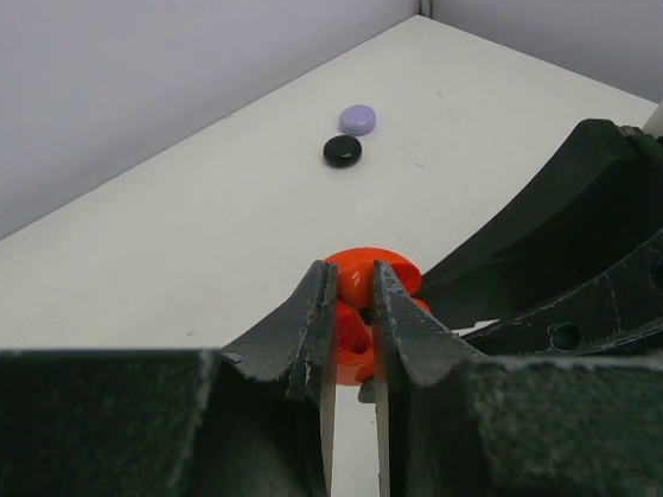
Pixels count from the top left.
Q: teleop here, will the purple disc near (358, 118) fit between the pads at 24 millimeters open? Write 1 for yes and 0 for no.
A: 0
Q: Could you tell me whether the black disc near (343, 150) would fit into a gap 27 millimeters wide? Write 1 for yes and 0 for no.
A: 0
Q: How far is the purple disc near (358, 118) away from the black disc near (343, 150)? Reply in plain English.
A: Best guess: 64 millimeters.
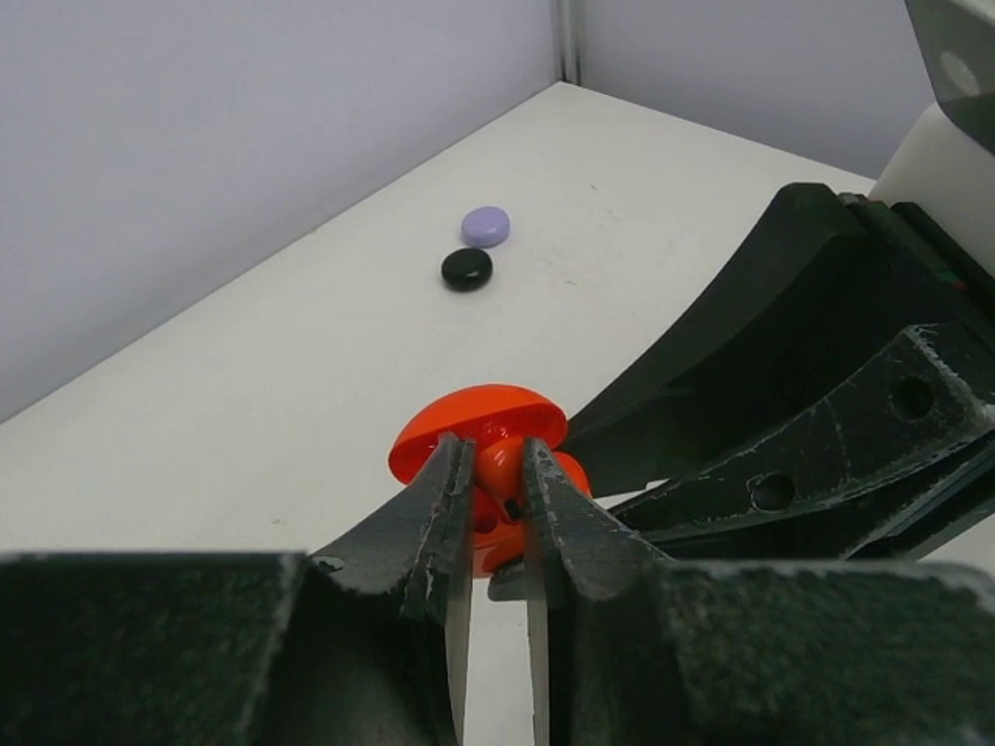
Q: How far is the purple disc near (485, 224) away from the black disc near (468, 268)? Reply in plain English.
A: Best guess: 64 millimeters.
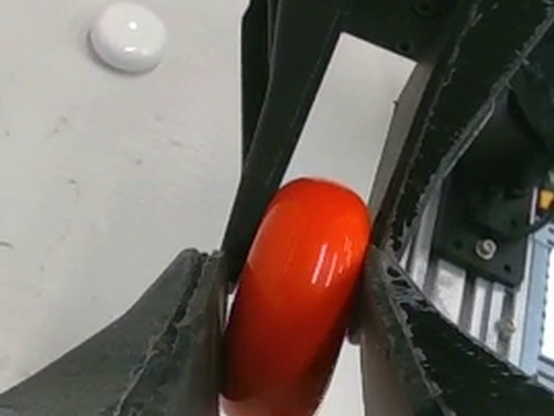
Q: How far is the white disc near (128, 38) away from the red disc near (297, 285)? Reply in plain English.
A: Best guess: 412 millimeters.
